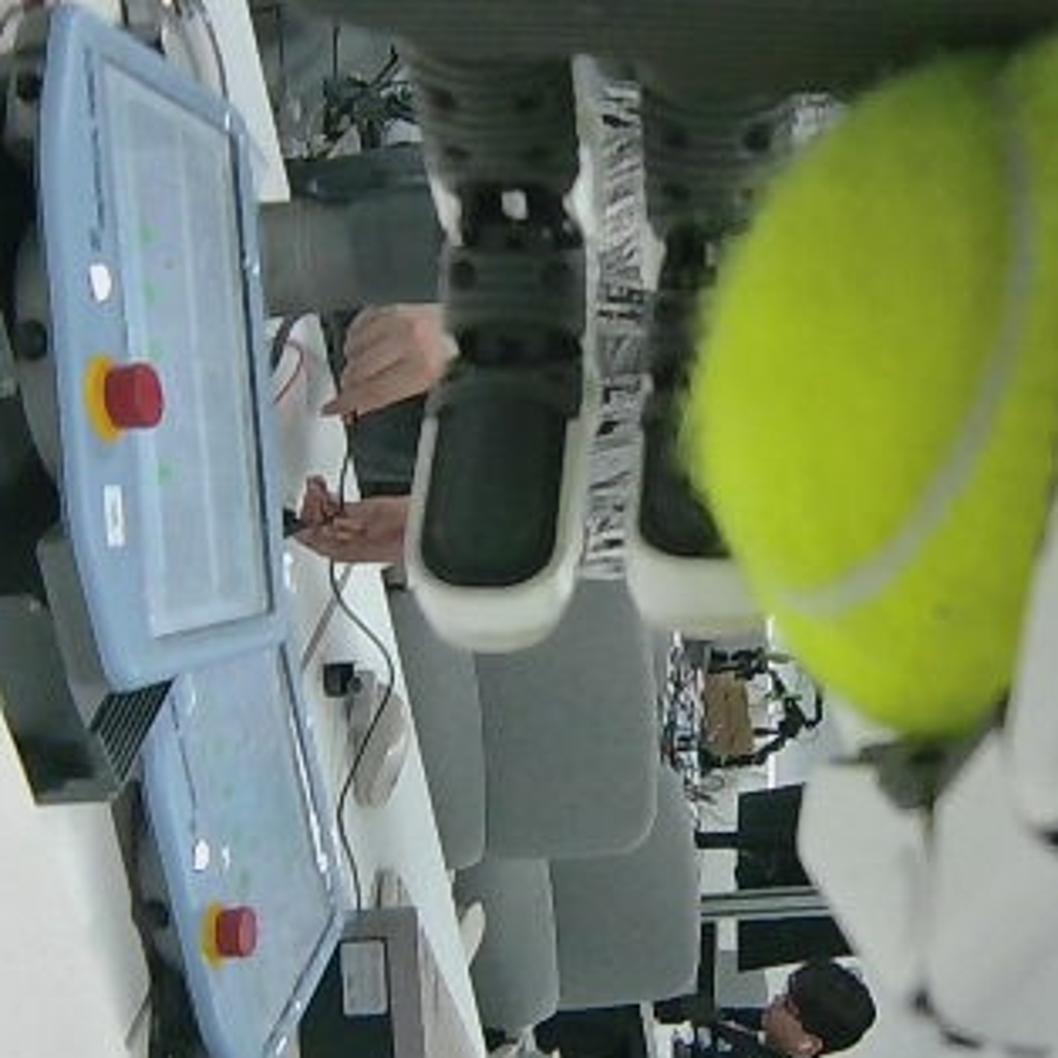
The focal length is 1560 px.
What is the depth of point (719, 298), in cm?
10.5
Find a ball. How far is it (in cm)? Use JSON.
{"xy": [881, 385], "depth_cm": 9.6}
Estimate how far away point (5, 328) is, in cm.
54.6
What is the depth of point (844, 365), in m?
0.097
